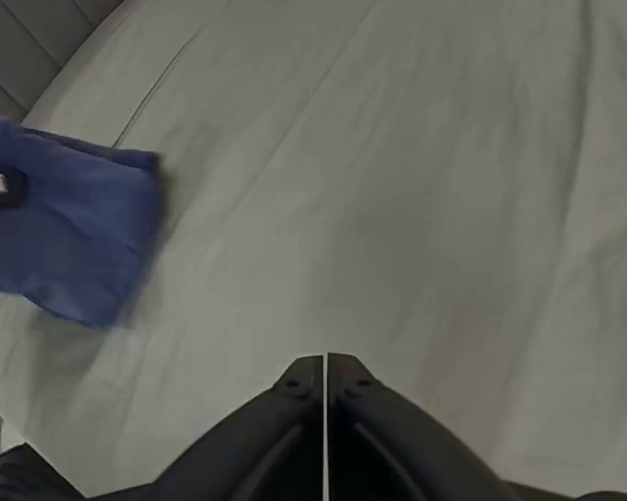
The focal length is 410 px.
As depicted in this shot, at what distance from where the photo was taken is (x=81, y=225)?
314mm

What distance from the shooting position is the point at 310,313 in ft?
0.81

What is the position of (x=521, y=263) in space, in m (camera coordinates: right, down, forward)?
(0.113, 0.010, 0.206)

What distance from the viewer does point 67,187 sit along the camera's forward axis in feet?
1.01

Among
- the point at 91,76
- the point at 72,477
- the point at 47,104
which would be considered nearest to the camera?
the point at 72,477

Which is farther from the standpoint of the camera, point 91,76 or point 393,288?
point 91,76

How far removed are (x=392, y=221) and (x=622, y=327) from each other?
5.85 inches

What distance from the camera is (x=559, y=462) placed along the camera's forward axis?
156 millimetres

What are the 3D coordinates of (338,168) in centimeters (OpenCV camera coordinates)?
(1.8, -5.9, 28.8)

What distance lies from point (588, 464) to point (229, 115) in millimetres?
389

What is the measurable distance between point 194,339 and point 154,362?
3.9 centimetres

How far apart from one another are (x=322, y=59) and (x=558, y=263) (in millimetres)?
280

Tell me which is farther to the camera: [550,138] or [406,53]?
[406,53]

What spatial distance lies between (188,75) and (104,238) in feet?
0.82

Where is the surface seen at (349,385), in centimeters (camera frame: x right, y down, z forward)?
(0.8, 3.3, 9.5)

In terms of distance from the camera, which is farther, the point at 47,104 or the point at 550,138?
the point at 47,104

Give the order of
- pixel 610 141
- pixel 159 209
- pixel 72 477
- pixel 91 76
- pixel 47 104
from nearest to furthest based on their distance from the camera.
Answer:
pixel 610 141 → pixel 72 477 → pixel 159 209 → pixel 91 76 → pixel 47 104

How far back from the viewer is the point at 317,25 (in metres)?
0.39

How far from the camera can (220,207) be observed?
12.55 inches

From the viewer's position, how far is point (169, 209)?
345 millimetres

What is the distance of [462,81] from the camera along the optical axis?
0.28m

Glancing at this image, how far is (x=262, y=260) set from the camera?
279 mm

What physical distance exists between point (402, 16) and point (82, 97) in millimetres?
567
